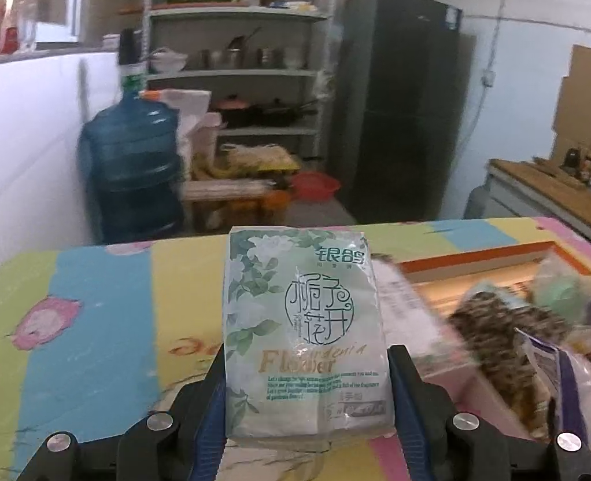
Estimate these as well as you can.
Input: Identify the one closer to the camera: pixel (281, 477) or the spot at pixel (306, 333).
Output: the spot at pixel (306, 333)
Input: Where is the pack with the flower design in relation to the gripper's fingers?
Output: Between the two fingers
Input: How far away does pixel (423, 128) sit from the point where this was shot?
Output: approx. 1991 mm
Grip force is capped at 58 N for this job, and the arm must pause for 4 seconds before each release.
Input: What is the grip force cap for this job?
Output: The grip force is capped at 58 N.
Input: Let me check the distance from the colourful mat at pixel (91, 327) to the spot at pixel (306, 333).
Output: approx. 269 mm
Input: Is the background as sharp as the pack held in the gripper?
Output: No, the background is blurrier than the pack.
Input: Is pixel (133, 184) further back in the scene than the colourful mat at pixel (91, 327)? Answer yes or no.
Output: yes
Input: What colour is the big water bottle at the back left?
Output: The big water bottle is blue.
